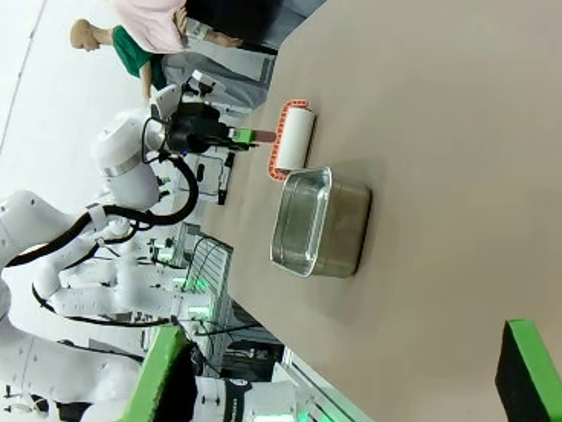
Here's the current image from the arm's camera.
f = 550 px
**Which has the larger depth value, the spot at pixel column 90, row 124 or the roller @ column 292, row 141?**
the spot at pixel column 90, row 124

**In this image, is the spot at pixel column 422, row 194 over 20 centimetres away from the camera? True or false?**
true

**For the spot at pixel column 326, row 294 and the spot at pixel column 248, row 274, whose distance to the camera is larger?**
the spot at pixel column 248, row 274

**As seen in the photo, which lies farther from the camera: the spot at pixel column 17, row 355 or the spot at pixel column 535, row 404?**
the spot at pixel column 17, row 355

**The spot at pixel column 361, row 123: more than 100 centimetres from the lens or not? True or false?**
false

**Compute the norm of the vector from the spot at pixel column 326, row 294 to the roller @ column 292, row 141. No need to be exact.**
28 centimetres

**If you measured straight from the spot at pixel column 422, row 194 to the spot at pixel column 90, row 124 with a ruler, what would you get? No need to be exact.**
417 centimetres

